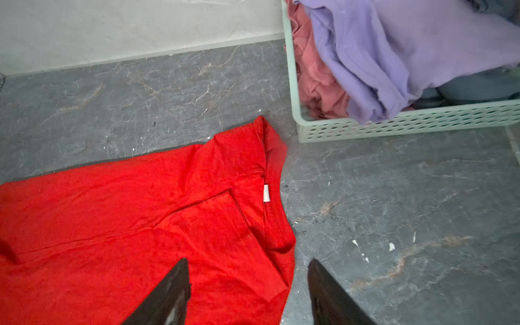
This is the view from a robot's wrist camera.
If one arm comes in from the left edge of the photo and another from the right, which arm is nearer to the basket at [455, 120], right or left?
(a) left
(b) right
b

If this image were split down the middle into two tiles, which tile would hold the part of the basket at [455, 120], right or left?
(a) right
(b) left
a

